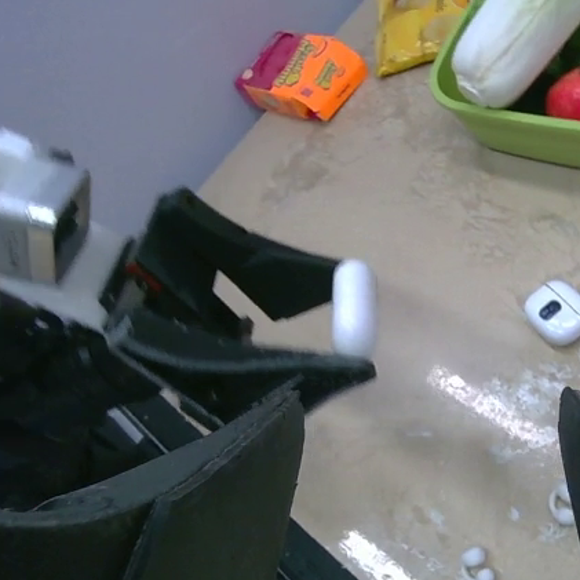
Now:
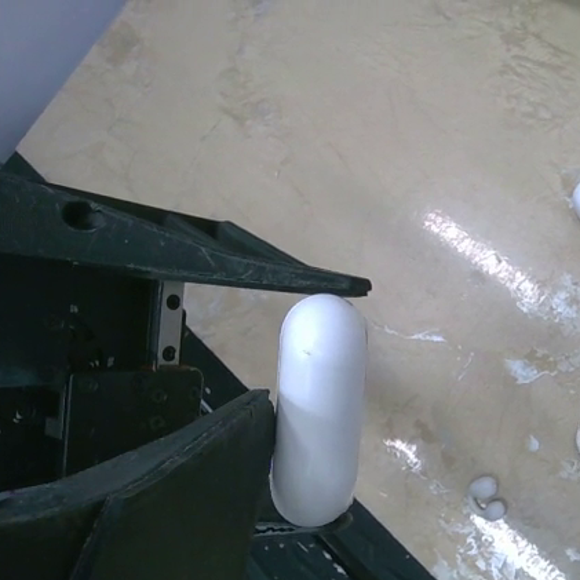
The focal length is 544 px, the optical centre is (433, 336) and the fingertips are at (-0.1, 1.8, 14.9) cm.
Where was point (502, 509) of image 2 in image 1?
[491, 576]
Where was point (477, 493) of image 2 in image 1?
[466, 563]
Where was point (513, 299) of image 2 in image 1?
[486, 395]
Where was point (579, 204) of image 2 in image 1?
[529, 314]
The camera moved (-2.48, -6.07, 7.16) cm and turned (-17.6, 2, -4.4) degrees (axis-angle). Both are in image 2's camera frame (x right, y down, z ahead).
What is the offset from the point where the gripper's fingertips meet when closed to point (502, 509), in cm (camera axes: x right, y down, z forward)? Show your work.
Same point in image 1: (491, 576)
Lens distortion: small
With the camera's turn undone = (491, 576) rotated by (17.6, -2, 4.4) degrees = (457, 398)
Disparity in y = 398 - 509 = -111 px
Pixels from centre = 398 - 336 = 62 px
Depth = (focal length · move down - pixels from centre · move ahead) / disparity = (544 · (-6.07) - 62 · 7.16) / (-111) = (-3302.08 - 443.92) / (-111) = -3746 / (-111) = 33.7 cm
Right of the camera = (x - centre x) · depth / focal length = (502 - 433) · 33.7 / 544 = 4.3 cm
Down from the camera = (y - centre y) · depth / focal length = (509 - 336) · 33.7 / 544 = 10.7 cm
Offset = (right, down, depth) - fingertips = (4.3, 10.7, 33.7) - (-0.1, 1.8, 14.9) = (4.4, 8.9, 18.8) cm
If I closed now, would that point be between the fingertips? no
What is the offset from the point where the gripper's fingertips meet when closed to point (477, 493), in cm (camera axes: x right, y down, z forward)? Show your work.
Same point in image 1: (466, 563)
Lens distortion: small
With the camera's turn undone = (466, 563) rotated by (17.6, -2, 4.4) degrees = (435, 385)
Disparity in y = 385 - 493 = -108 px
Pixels from centre = 385 - 336 = 49 px
Depth = (focal length · move down - pixels from centre · move ahead) / disparity = (544 · (-6.07) - 49 · 7.16) / (-108) = (-3302.08 - 350.84) / (-108) = -3652.92 / (-108) = 33.8 cm
Right of the camera = (x - centre x) · depth / focal length = (477 - 433) · 33.8 / 544 = 2.7 cm
Down from the camera = (y - centre y) · depth / focal length = (493 - 336) · 33.8 / 544 = 9.8 cm
Offset = (right, down, depth) - fingertips = (2.7, 9.8, 33.8) - (-0.1, 1.8, 14.9) = (2.8, 8.0, 18.9) cm
If I closed now, would that point be between the fingertips? no
